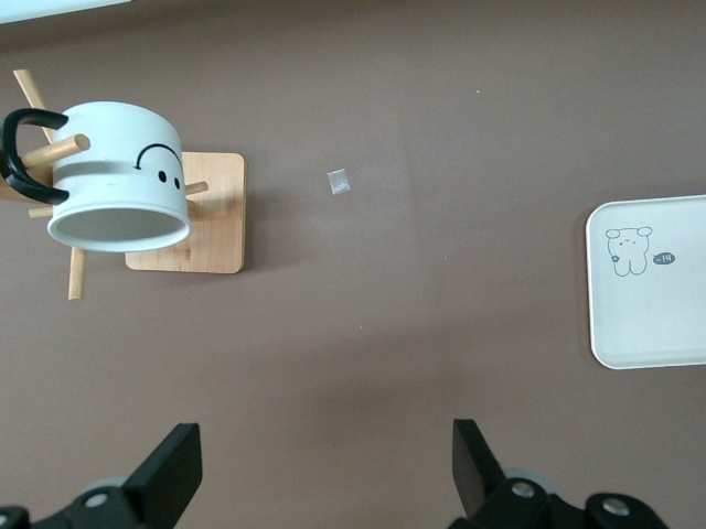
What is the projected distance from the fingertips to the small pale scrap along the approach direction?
approx. 16.5 inches
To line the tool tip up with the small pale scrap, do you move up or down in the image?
up
